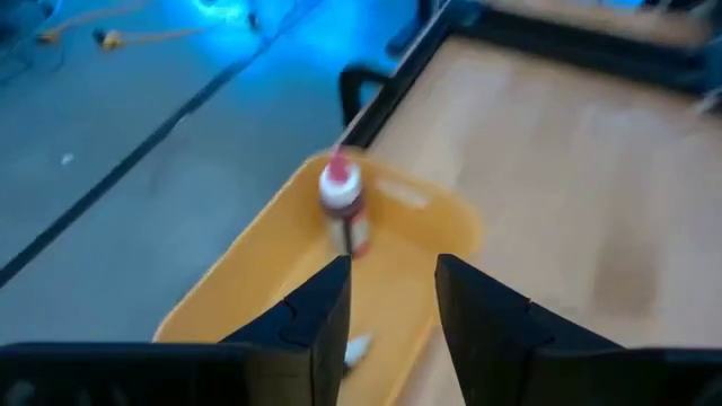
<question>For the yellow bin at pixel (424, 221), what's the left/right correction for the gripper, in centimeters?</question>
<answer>Best guess: 3.9cm to the right.</answer>
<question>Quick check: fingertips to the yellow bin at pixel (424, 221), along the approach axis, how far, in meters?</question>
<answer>About 0.180m, forward only.</answer>
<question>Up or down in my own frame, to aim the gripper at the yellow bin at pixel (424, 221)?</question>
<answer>Move the gripper down.</answer>
